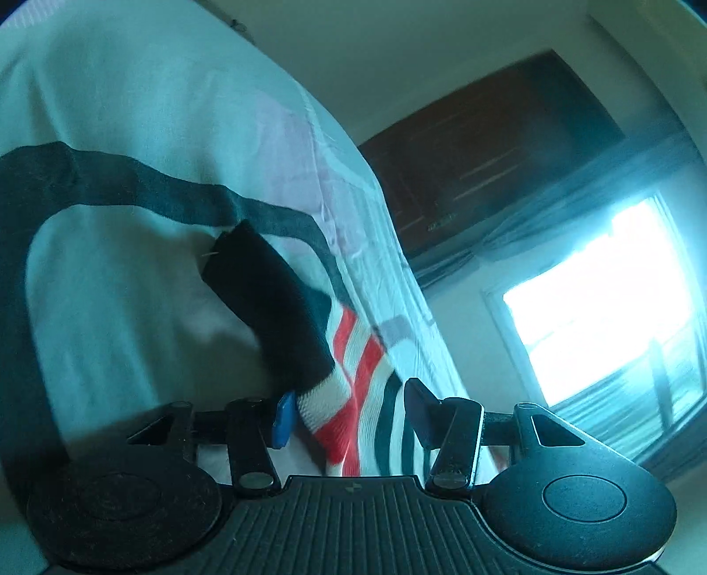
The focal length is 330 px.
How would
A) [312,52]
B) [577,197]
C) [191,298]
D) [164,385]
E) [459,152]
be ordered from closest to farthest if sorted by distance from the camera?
[164,385] < [191,298] < [312,52] < [577,197] < [459,152]

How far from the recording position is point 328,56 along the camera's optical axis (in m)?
1.206

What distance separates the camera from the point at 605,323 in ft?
5.353

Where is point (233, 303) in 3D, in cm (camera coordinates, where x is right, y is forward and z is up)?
(-5.2, 13.5, 0.3)

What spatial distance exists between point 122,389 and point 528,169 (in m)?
2.065

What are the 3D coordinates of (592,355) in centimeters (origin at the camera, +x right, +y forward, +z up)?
(152.6, 167.4, -29.7)

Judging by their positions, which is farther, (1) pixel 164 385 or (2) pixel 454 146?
(2) pixel 454 146

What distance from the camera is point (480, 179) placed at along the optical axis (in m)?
1.722

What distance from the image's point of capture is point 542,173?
1.570 m

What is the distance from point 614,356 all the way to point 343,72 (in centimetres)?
232.2

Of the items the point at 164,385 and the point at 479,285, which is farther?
the point at 479,285

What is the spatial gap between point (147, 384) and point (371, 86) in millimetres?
1895

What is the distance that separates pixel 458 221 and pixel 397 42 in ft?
3.496

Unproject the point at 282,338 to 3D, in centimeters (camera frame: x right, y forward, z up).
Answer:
(-3.1, 13.9, -1.2)

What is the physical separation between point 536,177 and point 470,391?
133.5 cm

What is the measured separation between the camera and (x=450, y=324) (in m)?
1.830

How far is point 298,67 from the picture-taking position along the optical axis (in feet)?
3.967

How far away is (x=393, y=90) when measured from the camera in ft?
5.222

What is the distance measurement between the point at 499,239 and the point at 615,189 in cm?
81.7

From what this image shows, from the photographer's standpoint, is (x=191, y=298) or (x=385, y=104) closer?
(x=191, y=298)

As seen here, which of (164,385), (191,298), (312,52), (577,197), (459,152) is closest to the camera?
(164,385)

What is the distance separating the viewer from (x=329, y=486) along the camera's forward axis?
0.062 m

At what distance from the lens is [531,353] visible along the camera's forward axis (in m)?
1.805
